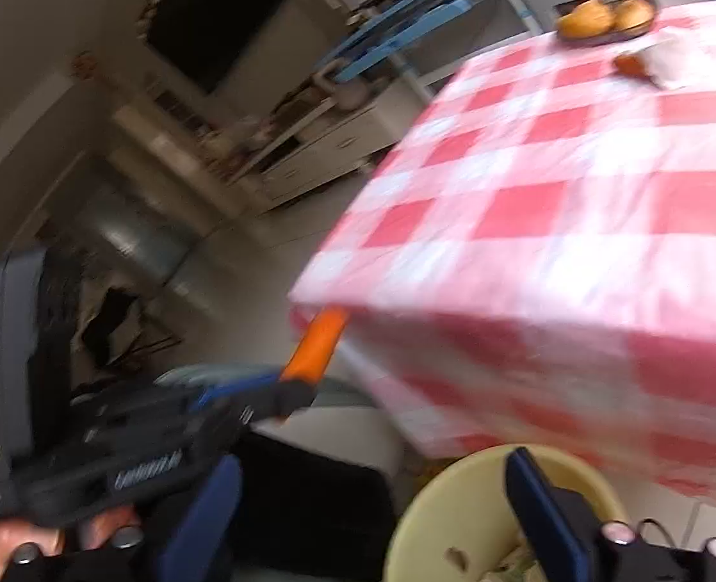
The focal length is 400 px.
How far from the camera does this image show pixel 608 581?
0.168 ft

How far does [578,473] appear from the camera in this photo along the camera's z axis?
0.24 m

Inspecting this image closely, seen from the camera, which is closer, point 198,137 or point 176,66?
point 176,66

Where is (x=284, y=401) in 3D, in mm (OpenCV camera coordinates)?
(-35, 51, 177)

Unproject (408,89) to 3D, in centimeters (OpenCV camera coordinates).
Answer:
(21.0, -88.9, 155.9)

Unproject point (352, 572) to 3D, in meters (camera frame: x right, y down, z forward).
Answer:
(-0.008, 0.275, 0.317)

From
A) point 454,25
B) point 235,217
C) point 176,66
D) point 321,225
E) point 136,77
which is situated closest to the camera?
point 454,25

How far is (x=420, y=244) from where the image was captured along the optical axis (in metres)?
0.27

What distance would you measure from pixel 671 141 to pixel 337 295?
257mm

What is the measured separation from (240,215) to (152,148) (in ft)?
3.93

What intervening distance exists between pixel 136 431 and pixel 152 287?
484.6cm

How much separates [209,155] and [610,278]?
3032mm

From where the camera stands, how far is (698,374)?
4.18 inches

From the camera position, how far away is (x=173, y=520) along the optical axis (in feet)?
0.25

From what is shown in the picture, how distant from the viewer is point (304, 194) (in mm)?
2506

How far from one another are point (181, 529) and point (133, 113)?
4249 mm

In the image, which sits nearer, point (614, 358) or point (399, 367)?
point (614, 358)

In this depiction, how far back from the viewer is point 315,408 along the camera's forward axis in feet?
1.68

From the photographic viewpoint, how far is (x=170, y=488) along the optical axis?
4.34 inches

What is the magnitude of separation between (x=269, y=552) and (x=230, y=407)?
8.49 inches

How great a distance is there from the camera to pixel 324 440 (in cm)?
50.7

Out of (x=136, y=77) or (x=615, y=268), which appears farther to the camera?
(x=136, y=77)

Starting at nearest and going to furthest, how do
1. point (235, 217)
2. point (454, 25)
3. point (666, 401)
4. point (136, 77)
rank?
point (666, 401) < point (454, 25) < point (136, 77) < point (235, 217)
